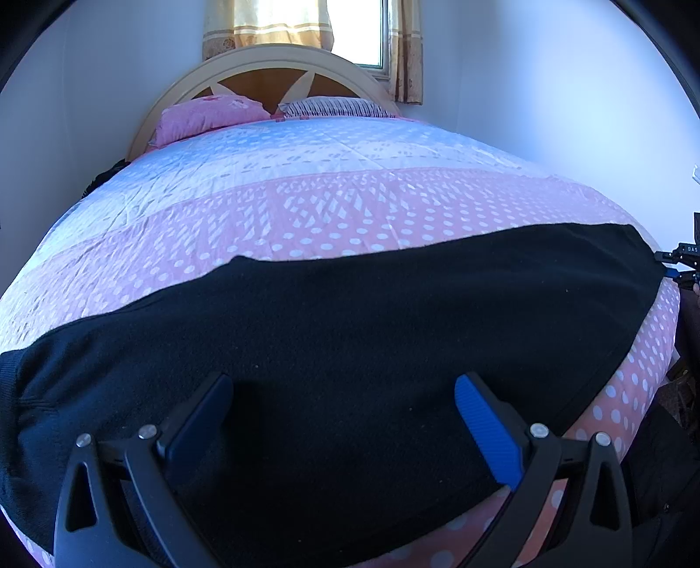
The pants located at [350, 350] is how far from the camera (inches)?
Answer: 5
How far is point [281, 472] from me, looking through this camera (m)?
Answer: 0.08
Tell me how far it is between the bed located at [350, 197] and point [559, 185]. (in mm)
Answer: 627
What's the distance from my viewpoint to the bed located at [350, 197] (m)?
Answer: 0.29
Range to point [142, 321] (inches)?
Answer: 5
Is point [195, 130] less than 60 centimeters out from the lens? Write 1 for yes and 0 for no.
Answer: 0
